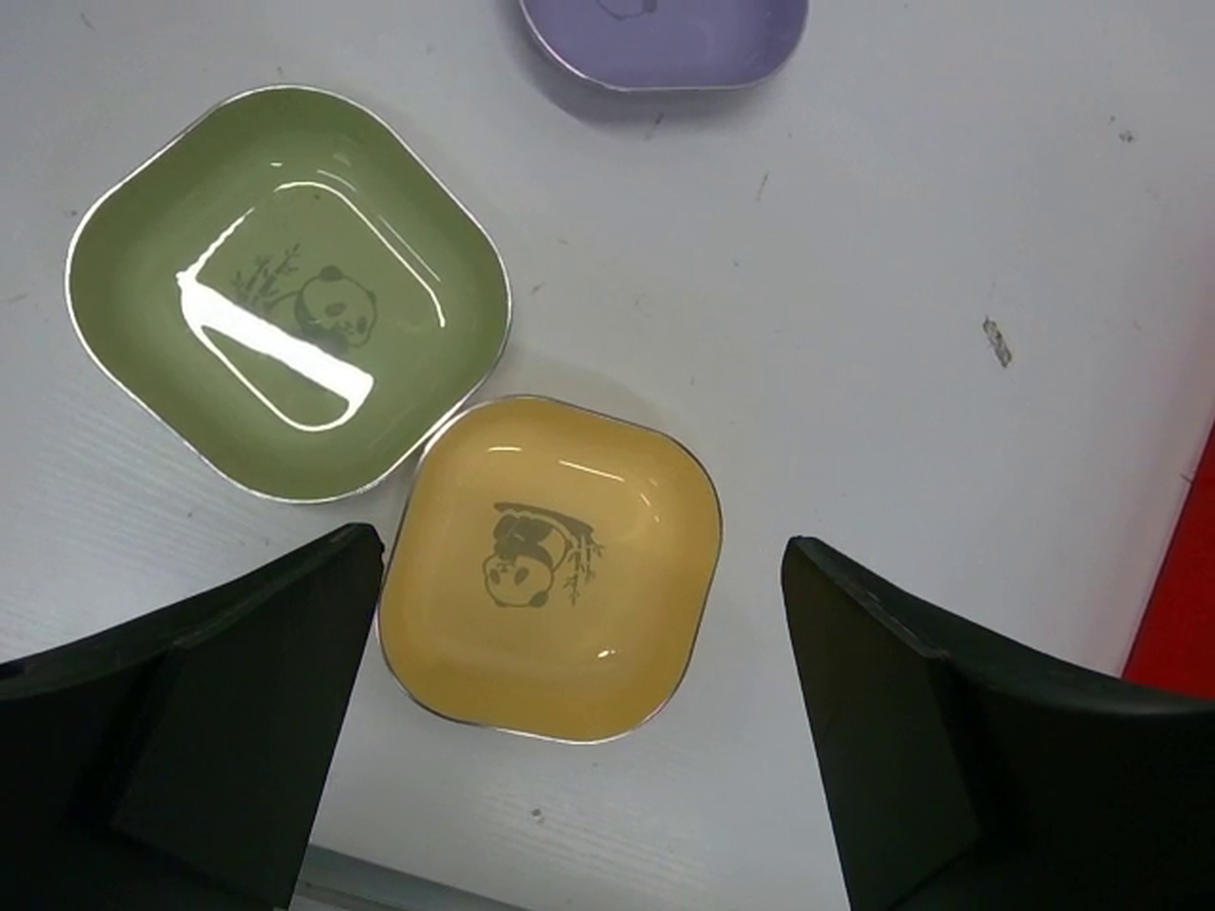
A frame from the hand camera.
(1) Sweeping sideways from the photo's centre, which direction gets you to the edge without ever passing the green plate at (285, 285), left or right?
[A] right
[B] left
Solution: A
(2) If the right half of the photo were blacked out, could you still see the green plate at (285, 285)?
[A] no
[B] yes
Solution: B
